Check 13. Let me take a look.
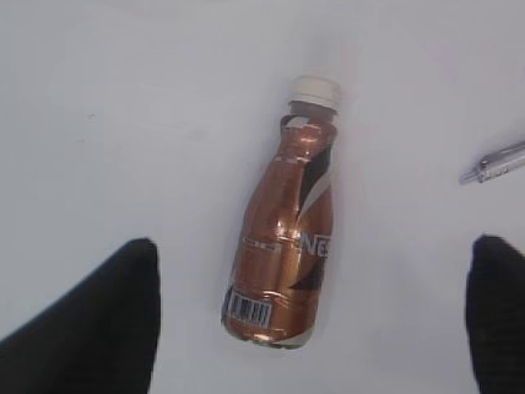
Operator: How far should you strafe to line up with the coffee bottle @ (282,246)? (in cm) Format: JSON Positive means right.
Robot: {"right_cm": -1.5}
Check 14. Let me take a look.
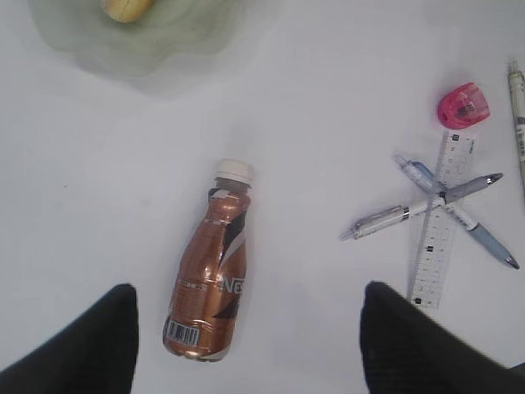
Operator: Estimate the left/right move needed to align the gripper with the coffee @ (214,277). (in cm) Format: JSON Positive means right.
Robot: {"right_cm": -2.5}
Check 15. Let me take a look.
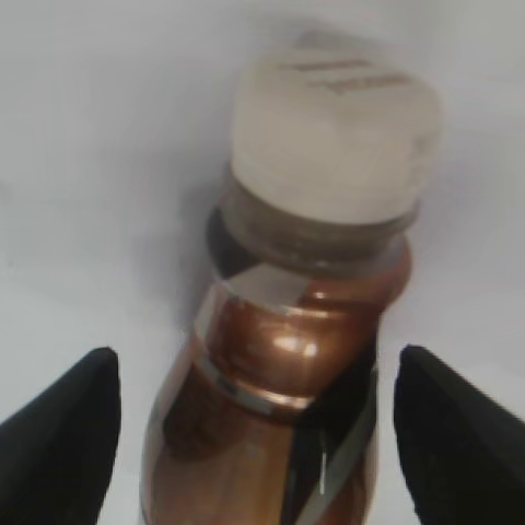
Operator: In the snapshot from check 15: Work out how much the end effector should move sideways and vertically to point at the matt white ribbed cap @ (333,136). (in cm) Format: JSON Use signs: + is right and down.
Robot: {"right_cm": 1.0, "down_cm": -6.0}
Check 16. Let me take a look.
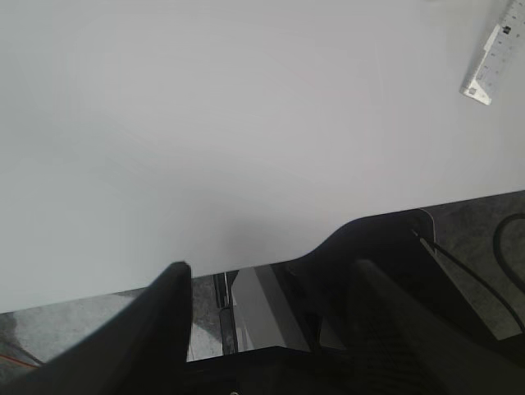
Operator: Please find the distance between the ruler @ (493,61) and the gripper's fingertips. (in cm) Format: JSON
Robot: {"value_cm": 30.7}
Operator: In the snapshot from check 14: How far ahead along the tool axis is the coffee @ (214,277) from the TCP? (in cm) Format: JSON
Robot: {"value_cm": 20.3}
